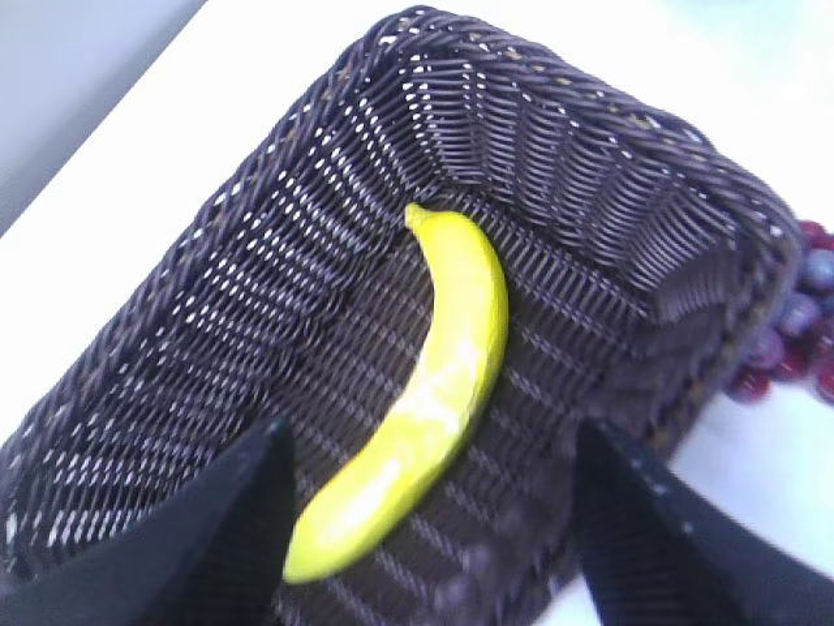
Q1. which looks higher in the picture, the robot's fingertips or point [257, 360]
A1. point [257, 360]

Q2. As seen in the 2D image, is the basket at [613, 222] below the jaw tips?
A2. no

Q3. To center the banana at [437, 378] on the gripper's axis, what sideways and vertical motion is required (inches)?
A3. right by 0.2 in / down by 2.6 in

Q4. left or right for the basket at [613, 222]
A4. right

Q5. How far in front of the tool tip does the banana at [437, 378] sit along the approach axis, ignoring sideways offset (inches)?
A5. 6.3 in

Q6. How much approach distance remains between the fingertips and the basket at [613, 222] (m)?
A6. 0.171 m

